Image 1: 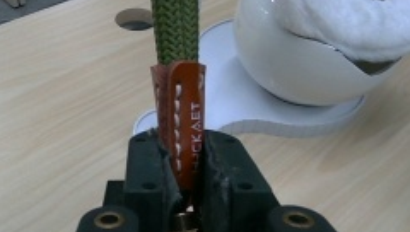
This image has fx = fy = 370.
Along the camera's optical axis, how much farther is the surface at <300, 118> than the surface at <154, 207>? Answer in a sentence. How much farther the surface at <300, 118> is than the surface at <154, 207> from the camera: 245 mm.
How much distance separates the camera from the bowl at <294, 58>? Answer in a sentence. Looking through the camera, the bowl at <294, 58> is about 274 mm away.
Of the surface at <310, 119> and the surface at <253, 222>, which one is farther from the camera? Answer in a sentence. Of the pair the surface at <253, 222> and the surface at <310, 119>, the one farther out is the surface at <310, 119>.
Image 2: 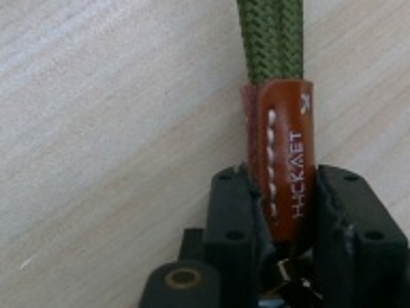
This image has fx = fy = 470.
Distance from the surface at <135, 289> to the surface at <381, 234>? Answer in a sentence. Between the surface at <381, 234> and the surface at <135, 289>, the distance is 62 mm.
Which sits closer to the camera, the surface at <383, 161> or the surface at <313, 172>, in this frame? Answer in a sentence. For the surface at <383, 161> versus the surface at <313, 172>, closer to the camera is the surface at <313, 172>.
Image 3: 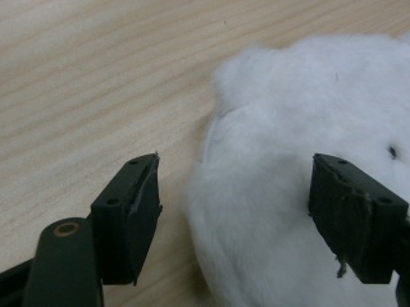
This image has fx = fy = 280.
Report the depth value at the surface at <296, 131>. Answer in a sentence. The camera is separated from the surface at <296, 131> by 107 mm.
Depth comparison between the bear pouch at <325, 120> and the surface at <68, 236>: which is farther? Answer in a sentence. Seen from the camera, of the bear pouch at <325, 120> and the surface at <68, 236> the further one is the bear pouch at <325, 120>.
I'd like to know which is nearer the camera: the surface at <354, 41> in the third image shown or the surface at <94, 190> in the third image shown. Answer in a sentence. Comparing how far the surface at <354, 41> in the third image shown and the surface at <94, 190> in the third image shown are from the camera, the nearer is the surface at <94, 190> in the third image shown.
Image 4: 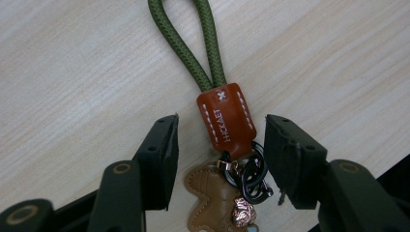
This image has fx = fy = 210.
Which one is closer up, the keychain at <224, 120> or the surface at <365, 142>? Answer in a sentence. Comparing how far the keychain at <224, 120> and the surface at <365, 142> are from the camera, the nearer is the keychain at <224, 120>.
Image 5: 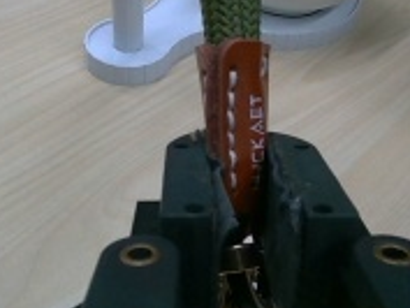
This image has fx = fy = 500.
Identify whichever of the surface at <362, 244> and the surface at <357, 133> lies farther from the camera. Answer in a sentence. Of the surface at <362, 244> and the surface at <357, 133>, the more distant from the viewpoint is the surface at <357, 133>.
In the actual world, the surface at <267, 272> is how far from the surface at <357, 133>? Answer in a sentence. Going straight from the surface at <267, 272> to the surface at <357, 133> covers 242 mm.
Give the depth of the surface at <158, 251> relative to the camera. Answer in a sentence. The surface at <158, 251> lies at roughly 72 mm from the camera.
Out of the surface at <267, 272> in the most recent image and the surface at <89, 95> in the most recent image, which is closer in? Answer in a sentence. The nearer to the camera, of the surface at <267, 272> in the most recent image and the surface at <89, 95> in the most recent image, is the surface at <267, 272> in the most recent image.
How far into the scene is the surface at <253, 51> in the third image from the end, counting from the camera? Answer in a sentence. The surface at <253, 51> in the third image from the end appears at a camera distance of 133 mm.
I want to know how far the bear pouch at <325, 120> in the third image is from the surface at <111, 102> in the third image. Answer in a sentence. The Euclidean distance from the bear pouch at <325, 120> in the third image to the surface at <111, 102> in the third image measures 92 mm.
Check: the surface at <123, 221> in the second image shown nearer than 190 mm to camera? Yes
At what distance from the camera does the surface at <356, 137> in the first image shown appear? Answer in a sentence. The surface at <356, 137> in the first image shown sits 335 mm from the camera.
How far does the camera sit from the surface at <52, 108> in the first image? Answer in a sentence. The surface at <52, 108> in the first image appears at a camera distance of 302 mm.
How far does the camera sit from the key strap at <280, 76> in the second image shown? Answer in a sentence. The image puts the key strap at <280, 76> in the second image shown at a depth of 87 mm.
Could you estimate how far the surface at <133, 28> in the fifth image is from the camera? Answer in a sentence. The camera sees the surface at <133, 28> in the fifth image at a depth of 313 mm.
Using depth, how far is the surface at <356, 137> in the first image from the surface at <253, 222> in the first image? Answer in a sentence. The Euclidean distance from the surface at <356, 137> in the first image to the surface at <253, 222> in the first image measures 282 mm.
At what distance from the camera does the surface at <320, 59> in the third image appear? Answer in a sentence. The image puts the surface at <320, 59> in the third image at a depth of 131 mm.
